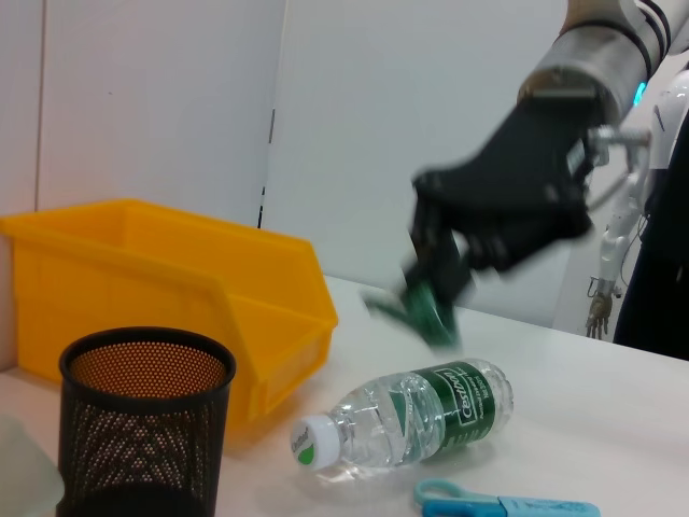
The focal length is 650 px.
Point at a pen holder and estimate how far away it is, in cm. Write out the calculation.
Position in the image: (145, 421)
Edges: (60, 421), (224, 424)
Size in the image = sqrt((224 - 60)^2 + (424 - 421)^2) = 164 px
True size ≈ 7.5 cm
Distance = focal length * true size / size in the image = 650 * 7.5 / 164 = 29.7 cm
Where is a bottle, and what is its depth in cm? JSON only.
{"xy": [404, 414], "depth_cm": 42.8}
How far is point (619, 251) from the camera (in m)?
2.219
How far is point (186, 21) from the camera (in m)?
0.628
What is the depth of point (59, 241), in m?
0.450
